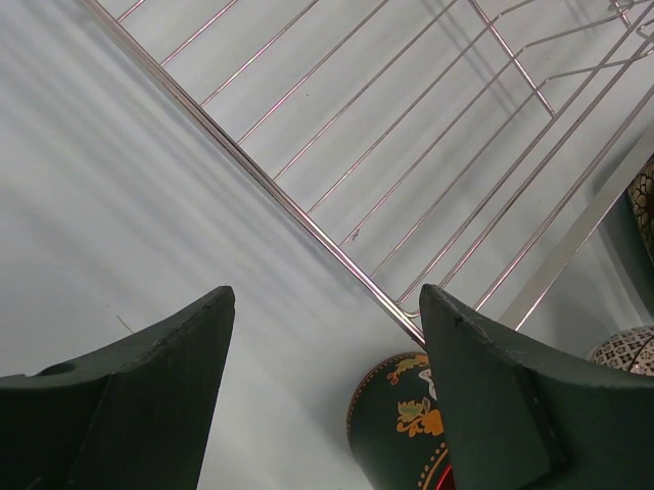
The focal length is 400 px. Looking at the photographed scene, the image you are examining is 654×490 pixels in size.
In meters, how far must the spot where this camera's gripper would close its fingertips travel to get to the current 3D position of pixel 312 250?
0.130

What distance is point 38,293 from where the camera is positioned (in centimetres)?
23.1

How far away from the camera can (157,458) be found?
8.5cm

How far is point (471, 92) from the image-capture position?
0.309 meters

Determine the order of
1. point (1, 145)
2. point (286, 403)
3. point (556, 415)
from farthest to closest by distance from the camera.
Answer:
point (286, 403), point (1, 145), point (556, 415)

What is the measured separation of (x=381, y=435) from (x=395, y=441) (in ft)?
0.054

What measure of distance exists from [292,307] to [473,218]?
15.9 cm

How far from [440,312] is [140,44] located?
238 mm

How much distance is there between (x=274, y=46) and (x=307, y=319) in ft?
0.612

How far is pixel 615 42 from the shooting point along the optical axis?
34.6 centimetres

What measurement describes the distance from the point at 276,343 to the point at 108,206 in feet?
0.453

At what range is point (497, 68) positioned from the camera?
0.314m

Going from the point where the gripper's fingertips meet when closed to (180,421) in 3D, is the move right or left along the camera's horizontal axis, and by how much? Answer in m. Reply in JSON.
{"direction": "left", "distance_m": 0.035}

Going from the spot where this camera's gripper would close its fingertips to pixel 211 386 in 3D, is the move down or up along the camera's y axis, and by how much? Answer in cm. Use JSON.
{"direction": "down", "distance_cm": 2.6}

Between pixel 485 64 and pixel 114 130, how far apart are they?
0.901ft

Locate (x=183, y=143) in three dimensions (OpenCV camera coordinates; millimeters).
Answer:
(-91, -64, 250)

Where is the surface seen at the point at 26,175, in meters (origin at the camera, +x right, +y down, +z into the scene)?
(-0.174, -0.040, 0.226)

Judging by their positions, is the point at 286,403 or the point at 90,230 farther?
the point at 286,403

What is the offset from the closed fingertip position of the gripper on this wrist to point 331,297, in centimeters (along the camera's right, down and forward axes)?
(0.5, 2.0, 13.5)

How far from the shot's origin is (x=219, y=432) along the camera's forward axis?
26.5 centimetres

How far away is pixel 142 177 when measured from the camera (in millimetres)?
244

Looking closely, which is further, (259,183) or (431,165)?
(431,165)

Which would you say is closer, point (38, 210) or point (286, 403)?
point (38, 210)

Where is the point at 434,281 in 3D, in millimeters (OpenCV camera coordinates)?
(83, 29, 307)

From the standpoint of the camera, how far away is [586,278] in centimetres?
35.1

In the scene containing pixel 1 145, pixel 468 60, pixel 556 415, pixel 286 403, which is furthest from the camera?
pixel 468 60

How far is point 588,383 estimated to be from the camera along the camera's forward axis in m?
0.057
